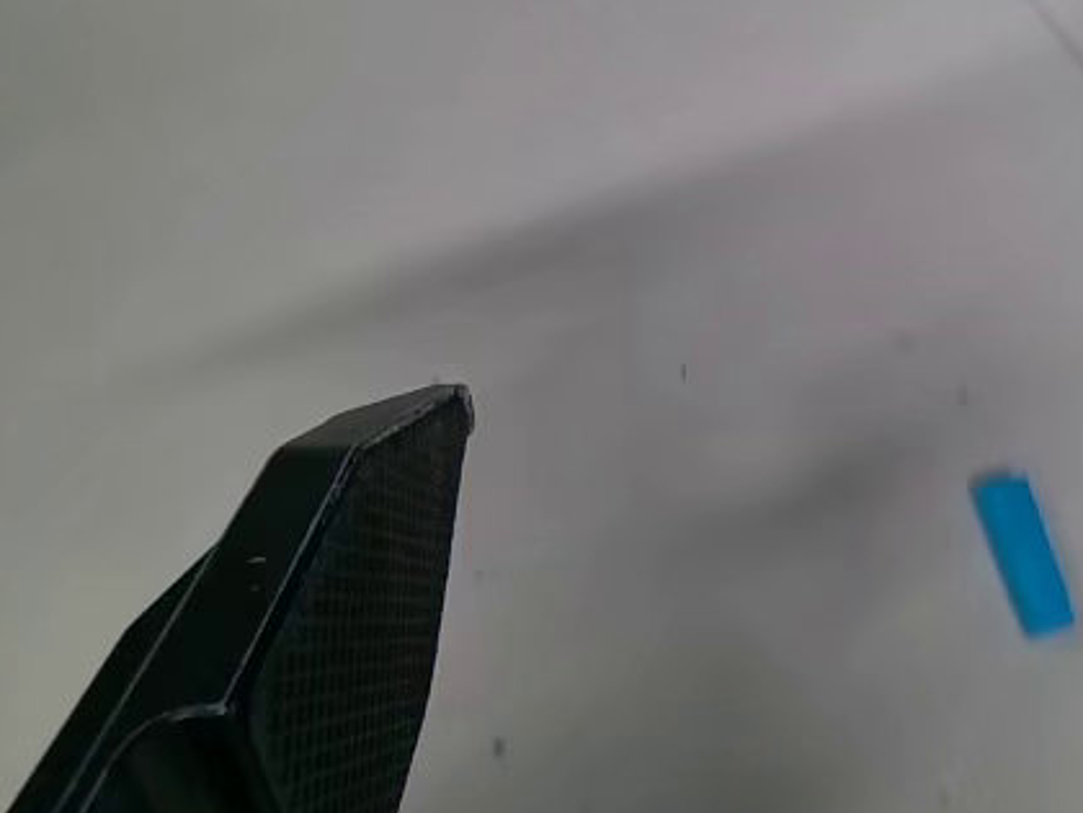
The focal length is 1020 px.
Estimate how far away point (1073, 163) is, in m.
0.28
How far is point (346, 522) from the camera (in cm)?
7.2
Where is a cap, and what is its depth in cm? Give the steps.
Pixel: (1024, 551)
Edges: (993, 471), (1055, 636)
Apparent size = √((1055 - 993)² + (636 - 471)²) = 176 px
Real size ≈ 3.6 cm
Depth = focal length × real size / apparent size = 1020 × 3.6 / 176 = 20.9 cm
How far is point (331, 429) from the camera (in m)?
0.09
